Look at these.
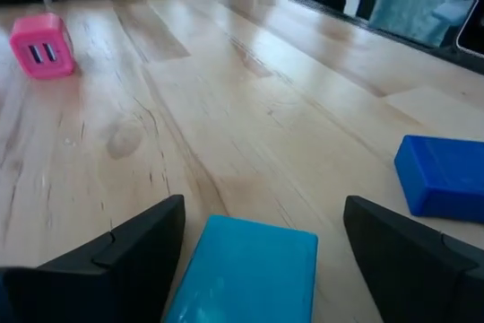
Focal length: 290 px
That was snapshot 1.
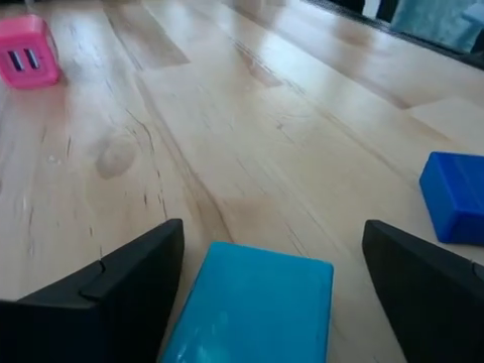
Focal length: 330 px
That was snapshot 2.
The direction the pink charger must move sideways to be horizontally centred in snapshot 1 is right.
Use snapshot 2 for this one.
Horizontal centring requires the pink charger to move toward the right.
